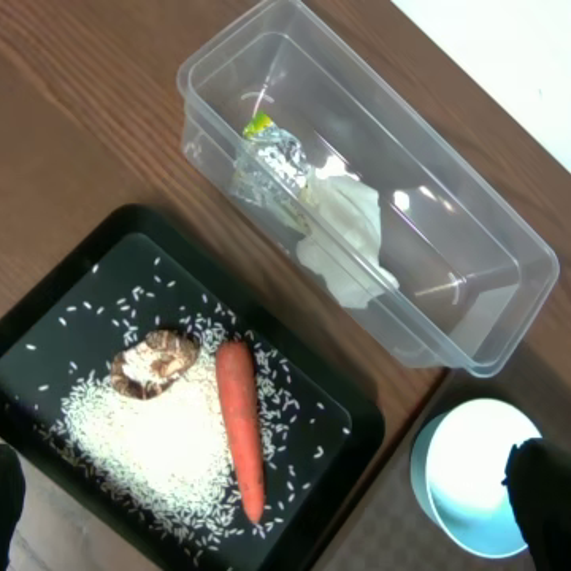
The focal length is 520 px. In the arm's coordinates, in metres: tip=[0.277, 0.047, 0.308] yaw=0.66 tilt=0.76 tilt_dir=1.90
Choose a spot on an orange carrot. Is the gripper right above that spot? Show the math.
Orange carrot: at (237, 379)
Going straight down, the gripper lands at: (139, 429)
Offset right in the picture ≈ 0.067 m
Offset up in the picture ≈ 0.036 m
Picture right, in the arm's axes = (cos(yaw), sin(yaw)) = (cos(0.66), sin(0.66)) = (0.790, 0.613)
Picture up, in the arm's axes = (-sin(yaw), cos(yaw)) = (-0.613, 0.790)
Move = offset right · picture right + offset up · picture up = 0.067 · (0.790, 0.613) + 0.036 · (-0.613, 0.790) = (0.031, 0.070) m
New position = tip + move = (0.277, 0.047) + (0.031, 0.070) = (0.308, 0.117) m
Length of the move = √(0.031² + 0.070²) = 0.077 m
Lined up (within 0.02 m)? 0.077 ≥ 0.02, so no
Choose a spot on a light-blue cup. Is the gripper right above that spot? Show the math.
Light-blue cup: at (465, 441)
Going straight down, the gripper lands at: (139, 429)
Offset right in the picture ≈ 0.279 m
Offset up in the picture ≈ -0.009 m
Picture right, in the arm's axes = (cos(yaw), sin(yaw)) = (cos(0.66), sin(0.66)) = (0.790, 0.613)
Picture up, in the arm's axes = (-sin(yaw), cos(yaw)) = (-0.613, 0.790)
Move = offset right · picture right + offset up · picture up = 0.279 · (0.790, 0.613) + (-0.009) · (-0.613, 0.790) = (0.226, 0.164) m
New position = tip + move = (0.277, 0.047) + (0.226, 0.164) = (0.503, 0.211) m
Length of the move = √(0.226² + 0.164²) = 0.279 m
Lined up (within 0.02 m)? 0.279 ≥ 0.02, so no
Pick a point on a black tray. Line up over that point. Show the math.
Black tray: at (15, 379)
Going straight down, the gripper lands at: (139, 429)
Offset right in the picture ≈ -0.090 m
Offset up in the picture ≈ 0.033 m
Picture right, in the arm's axes = (cos(yaw), sin(yaw)) = (cos(0.66), sin(0.66)) = (0.790, 0.613)
Picture up, in the arm's axes = (-sin(yaw), cos(yaw)) = (-0.613, 0.790)
Move = offset right · picture right + offset up · picture up = -0.090 · (0.790, 0.613) + 0.033 · (-0.613, 0.790) = (-0.091, -0.029) m
New position = tip + move = (0.277, 0.047) + (-0.091, -0.029) = (0.186, 0.018) m
Length of the move = √((-0.091)² + (-0.029)²) = 0.096 m
Lined up to begin with (within 0.02 m)? 0.096 ≥ 0.02, so no
